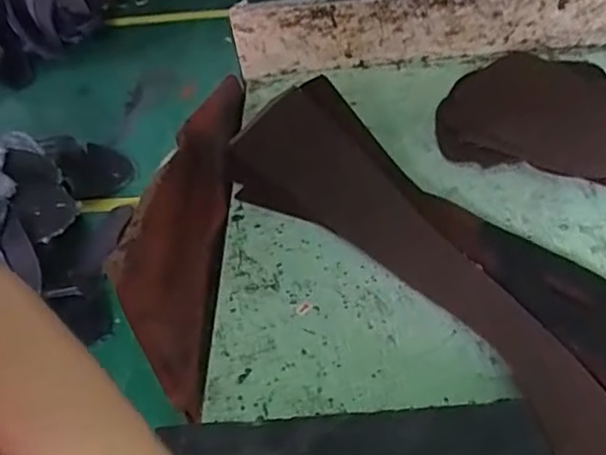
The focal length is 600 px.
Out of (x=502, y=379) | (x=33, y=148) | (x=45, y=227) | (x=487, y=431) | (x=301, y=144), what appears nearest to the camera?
(x=487, y=431)

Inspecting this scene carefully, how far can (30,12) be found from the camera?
88.62 inches

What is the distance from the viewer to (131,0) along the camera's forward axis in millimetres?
2432

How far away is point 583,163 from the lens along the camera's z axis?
0.461 metres

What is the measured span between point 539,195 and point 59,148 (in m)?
1.610

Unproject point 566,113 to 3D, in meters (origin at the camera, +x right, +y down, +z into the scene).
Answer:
(0.210, -0.090, 0.483)

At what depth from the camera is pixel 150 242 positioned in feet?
1.577

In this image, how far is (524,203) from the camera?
0.452m

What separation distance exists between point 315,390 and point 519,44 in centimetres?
40.5

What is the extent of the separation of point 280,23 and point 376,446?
40.2cm

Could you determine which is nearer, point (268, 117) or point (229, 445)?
point (229, 445)

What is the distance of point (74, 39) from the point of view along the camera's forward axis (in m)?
2.272

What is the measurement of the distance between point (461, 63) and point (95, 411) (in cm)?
49.3

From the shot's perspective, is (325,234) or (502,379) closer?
(502,379)

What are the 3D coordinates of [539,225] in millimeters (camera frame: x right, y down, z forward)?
(171, -1, 437)

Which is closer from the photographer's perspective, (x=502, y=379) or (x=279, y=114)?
(x=502, y=379)

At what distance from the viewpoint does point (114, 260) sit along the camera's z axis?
18.28 inches

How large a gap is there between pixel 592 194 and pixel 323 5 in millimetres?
289

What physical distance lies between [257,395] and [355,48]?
1.200 ft

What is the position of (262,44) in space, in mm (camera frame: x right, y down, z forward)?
(-40, -179, 592)

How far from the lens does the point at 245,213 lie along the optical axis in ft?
1.578

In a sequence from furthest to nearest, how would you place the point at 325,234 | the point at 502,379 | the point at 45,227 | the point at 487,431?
the point at 45,227
the point at 325,234
the point at 502,379
the point at 487,431

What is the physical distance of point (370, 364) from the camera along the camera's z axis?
1.228ft
